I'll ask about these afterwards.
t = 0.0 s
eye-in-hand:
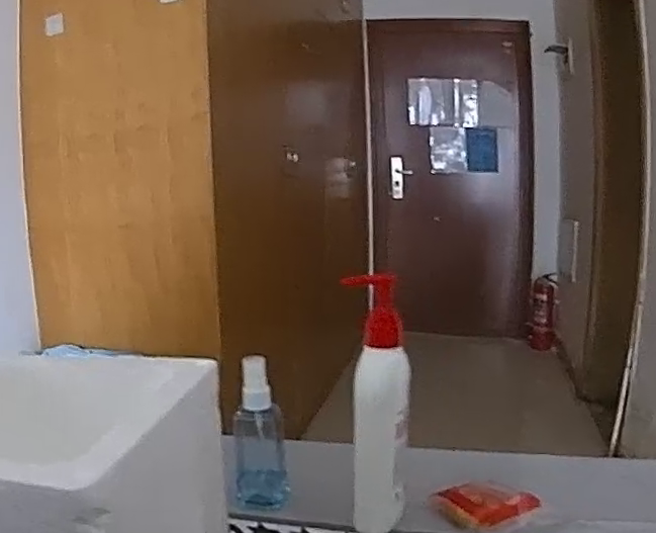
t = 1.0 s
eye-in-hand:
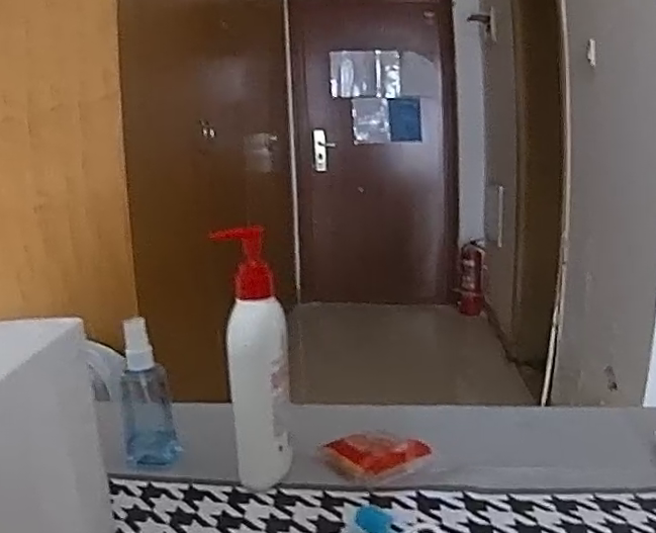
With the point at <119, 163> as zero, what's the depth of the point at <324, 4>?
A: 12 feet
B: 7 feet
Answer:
B
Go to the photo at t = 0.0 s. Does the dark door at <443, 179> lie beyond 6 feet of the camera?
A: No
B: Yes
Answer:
B
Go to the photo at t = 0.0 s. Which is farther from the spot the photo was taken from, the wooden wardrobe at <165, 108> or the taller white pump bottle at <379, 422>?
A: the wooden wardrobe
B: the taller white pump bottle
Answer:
A
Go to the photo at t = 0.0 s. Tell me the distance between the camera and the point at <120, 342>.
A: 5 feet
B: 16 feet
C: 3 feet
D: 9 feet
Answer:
A
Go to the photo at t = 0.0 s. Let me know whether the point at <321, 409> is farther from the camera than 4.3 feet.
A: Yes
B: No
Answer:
A
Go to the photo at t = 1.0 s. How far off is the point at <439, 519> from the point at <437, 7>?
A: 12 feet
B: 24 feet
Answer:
A
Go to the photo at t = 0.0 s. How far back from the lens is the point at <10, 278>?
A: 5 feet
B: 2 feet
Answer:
A
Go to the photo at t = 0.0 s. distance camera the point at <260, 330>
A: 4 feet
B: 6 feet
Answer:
B
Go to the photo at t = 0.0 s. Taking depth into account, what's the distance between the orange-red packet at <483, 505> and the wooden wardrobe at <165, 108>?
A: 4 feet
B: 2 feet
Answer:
A
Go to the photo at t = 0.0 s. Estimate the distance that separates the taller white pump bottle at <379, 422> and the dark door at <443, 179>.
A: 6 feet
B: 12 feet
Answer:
B
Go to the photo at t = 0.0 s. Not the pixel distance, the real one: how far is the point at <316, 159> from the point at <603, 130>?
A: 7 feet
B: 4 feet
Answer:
B
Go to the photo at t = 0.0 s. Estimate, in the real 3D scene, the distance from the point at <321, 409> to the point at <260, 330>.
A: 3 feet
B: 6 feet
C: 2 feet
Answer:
A
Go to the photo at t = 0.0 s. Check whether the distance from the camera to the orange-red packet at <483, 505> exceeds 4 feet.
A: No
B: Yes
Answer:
A
